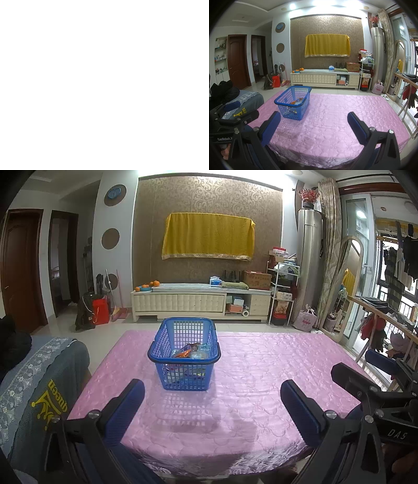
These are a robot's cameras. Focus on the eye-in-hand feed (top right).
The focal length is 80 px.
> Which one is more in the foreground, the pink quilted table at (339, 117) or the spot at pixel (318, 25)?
pink quilted table at (339, 117)
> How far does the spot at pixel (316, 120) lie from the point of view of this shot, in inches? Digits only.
17.7
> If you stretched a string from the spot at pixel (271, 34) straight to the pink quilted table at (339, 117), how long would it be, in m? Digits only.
2.784
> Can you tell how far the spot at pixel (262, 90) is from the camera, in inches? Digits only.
75.7
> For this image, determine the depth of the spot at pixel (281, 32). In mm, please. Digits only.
1798
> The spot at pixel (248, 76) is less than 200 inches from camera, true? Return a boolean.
True
